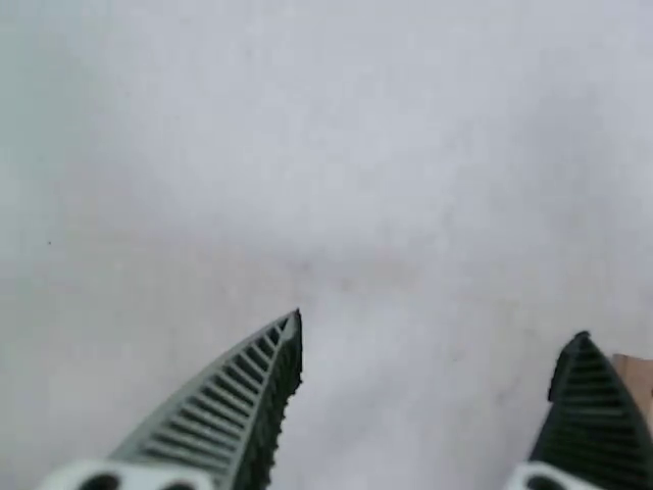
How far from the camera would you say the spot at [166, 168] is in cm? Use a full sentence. The range from the camera to the spot at [166, 168] is 17.7 centimetres.
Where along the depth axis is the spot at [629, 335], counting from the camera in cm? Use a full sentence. The spot at [629, 335] lies at roughly 16.5 centimetres from the camera.
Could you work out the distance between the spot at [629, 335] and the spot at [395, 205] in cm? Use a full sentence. The distance of the spot at [629, 335] from the spot at [395, 205] is about 9.5 centimetres.
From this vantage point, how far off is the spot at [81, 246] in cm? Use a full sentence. Looking through the camera, the spot at [81, 246] is about 17.3 centimetres away.
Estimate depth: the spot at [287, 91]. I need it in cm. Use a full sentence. The range from the camera to the spot at [287, 91] is 18.0 centimetres.
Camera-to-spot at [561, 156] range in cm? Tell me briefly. The spot at [561, 156] is at a depth of 17.4 centimetres.
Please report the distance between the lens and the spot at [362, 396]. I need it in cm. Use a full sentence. From the viewpoint of this photo, the spot at [362, 396] is 16.4 centimetres away.
